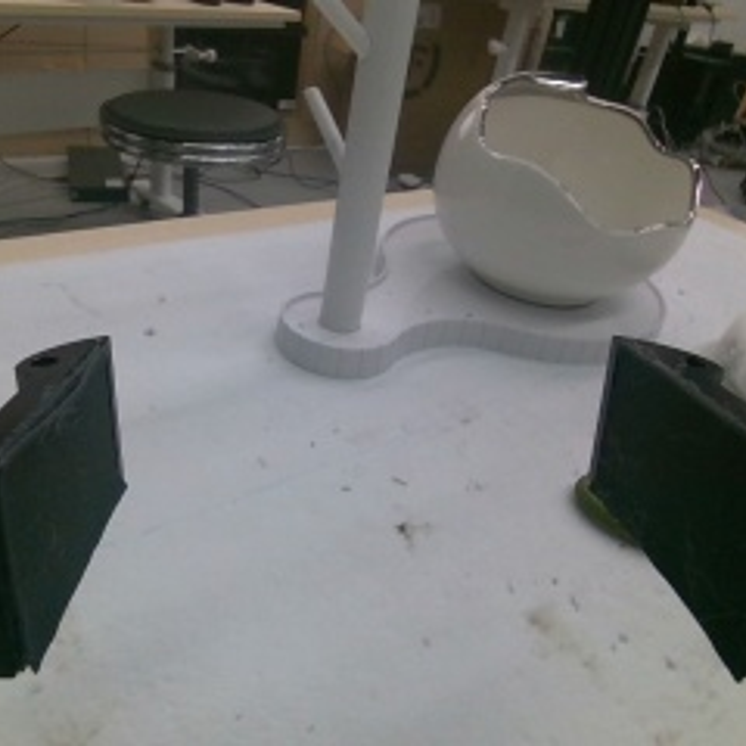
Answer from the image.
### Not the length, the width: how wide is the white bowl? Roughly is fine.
Around 12cm.

